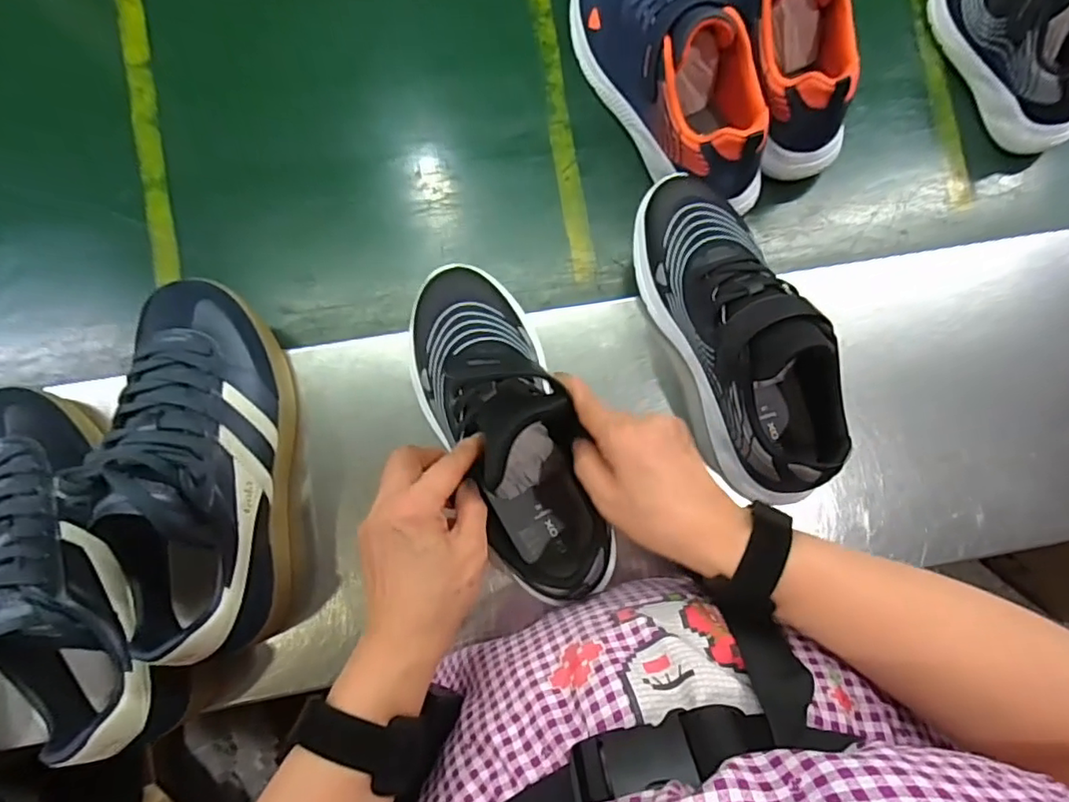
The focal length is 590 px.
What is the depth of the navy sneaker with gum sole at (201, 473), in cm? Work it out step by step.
Opposite edges: (196, 280), (179, 667)
Actual size across the view ≈ 26.3 cm
Size in the image = √((196 - 179)² + (667 - 280)²) = 387 px
Distance = focal length × actual size / size in the image = 590 × 26.3 / 387 = 40.1 cm
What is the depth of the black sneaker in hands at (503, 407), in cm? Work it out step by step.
Opposite edges: (433, 272), (593, 595)
Actual size across the view ≈ 24.1 cm
Size in the image = √((593 - 433)² + (595 - 272)²) = 360 px
Distance = focal length × actual size / size in the image = 590 × 24.1 / 360 = 39.5 cm
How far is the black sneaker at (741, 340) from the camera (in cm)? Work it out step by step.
Opposite edges: (667, 176), (813, 490)
Actual size across the view ≈ 25.9 cm
Size in the image = √((813 - 667)² + (490 - 176)²) = 346 px
Distance = focal length × actual size / size in the image = 590 × 25.9 / 346 = 44.2 cm
